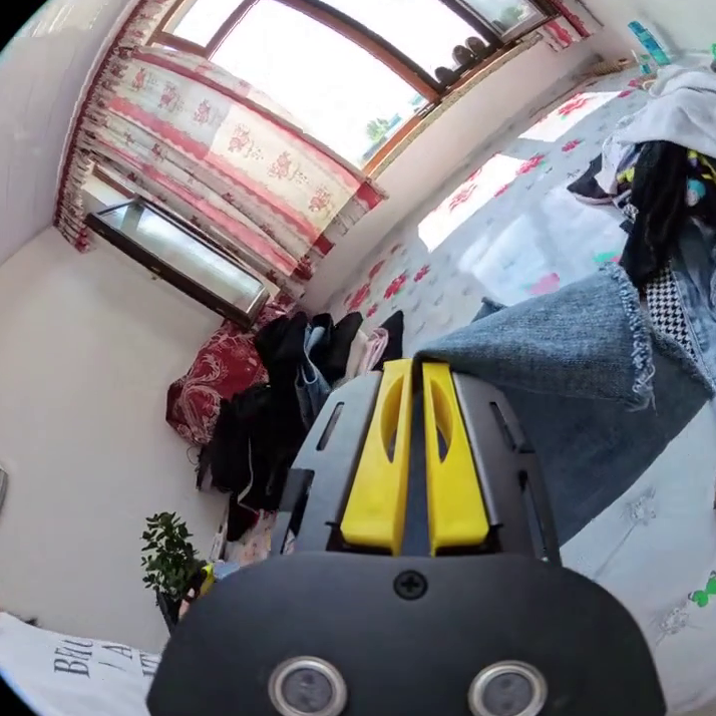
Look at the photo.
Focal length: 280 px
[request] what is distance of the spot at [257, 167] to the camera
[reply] 5.2 ft.
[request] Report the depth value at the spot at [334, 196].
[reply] 5.7 ft.
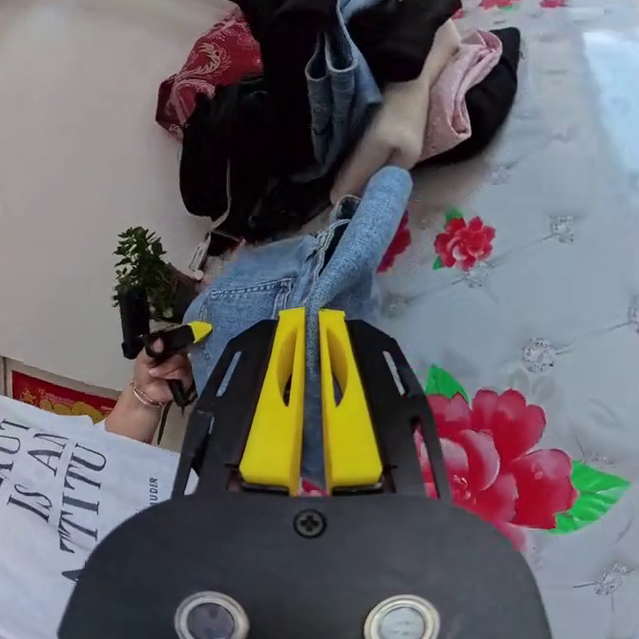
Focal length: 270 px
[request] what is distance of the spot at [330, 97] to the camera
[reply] 1.0 ft.
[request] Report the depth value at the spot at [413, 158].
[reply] 1.1 ft.
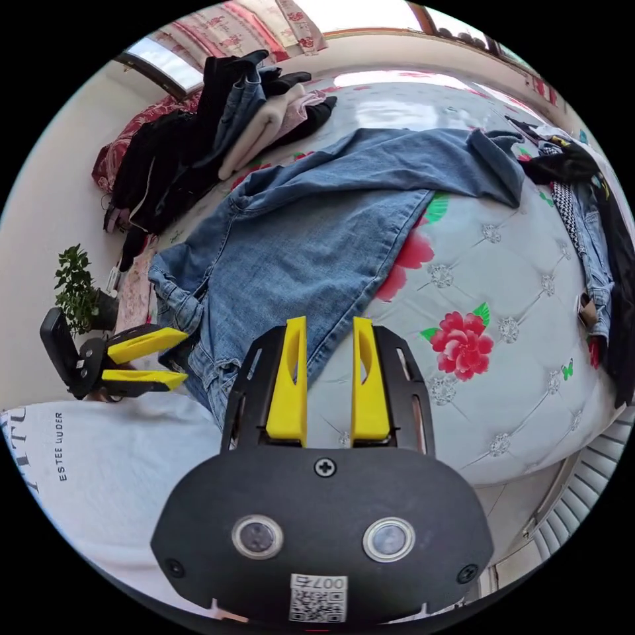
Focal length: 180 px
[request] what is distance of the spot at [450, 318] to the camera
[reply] 0.6 ft.
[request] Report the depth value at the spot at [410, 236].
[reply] 0.7 ft.
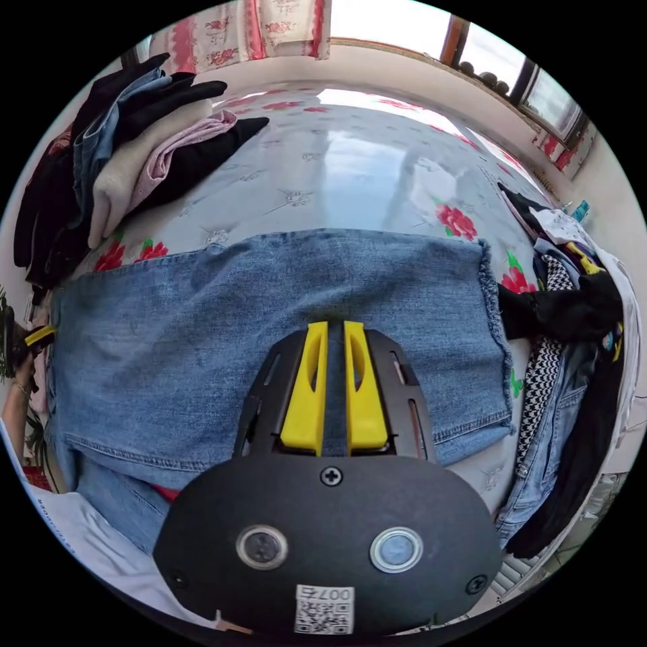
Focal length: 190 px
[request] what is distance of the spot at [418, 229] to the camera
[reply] 0.7 ft.
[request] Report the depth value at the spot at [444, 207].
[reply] 0.9 ft.
